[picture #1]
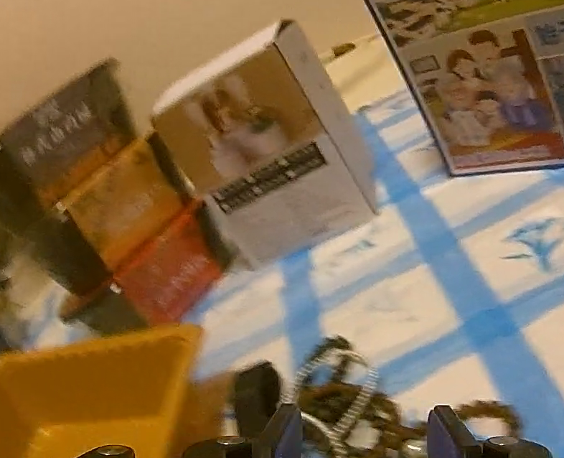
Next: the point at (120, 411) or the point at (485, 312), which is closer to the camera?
The point at (485, 312).
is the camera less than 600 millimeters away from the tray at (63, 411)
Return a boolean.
True
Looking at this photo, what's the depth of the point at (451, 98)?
408 millimeters.
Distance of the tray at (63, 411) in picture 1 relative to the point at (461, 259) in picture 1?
337 millimeters.
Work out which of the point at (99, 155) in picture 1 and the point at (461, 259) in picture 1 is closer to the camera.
The point at (461, 259) in picture 1.
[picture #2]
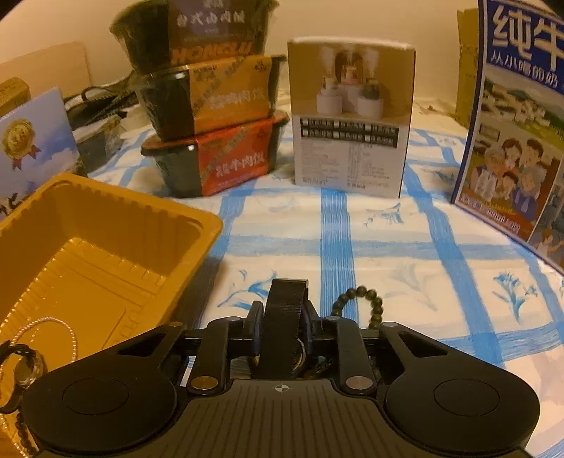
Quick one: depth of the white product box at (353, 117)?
248 millimeters.
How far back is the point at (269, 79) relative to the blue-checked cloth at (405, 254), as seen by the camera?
55 millimeters.
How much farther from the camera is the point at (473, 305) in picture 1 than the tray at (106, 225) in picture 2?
102 millimeters.
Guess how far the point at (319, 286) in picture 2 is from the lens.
203 millimeters.
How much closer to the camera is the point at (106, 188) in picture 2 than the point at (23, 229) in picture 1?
270 millimeters.
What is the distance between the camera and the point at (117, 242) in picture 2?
212 millimeters.
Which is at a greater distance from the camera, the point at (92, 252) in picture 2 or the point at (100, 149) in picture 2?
The point at (100, 149) in picture 2.
